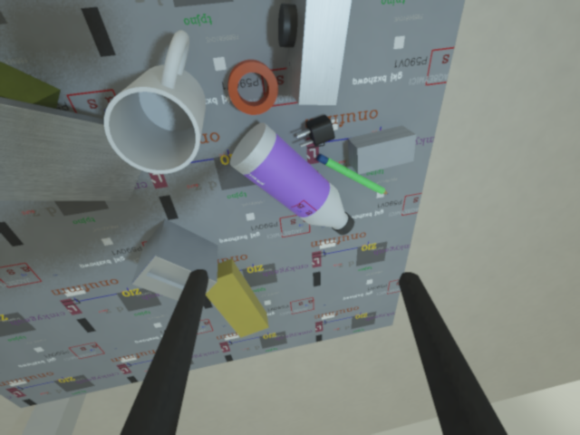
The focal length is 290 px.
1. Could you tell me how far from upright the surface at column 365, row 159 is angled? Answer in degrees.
90 degrees
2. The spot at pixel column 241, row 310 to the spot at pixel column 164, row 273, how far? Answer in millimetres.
163 mm
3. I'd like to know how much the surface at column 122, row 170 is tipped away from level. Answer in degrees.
36 degrees
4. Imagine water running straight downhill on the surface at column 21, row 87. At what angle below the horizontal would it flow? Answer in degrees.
90 degrees
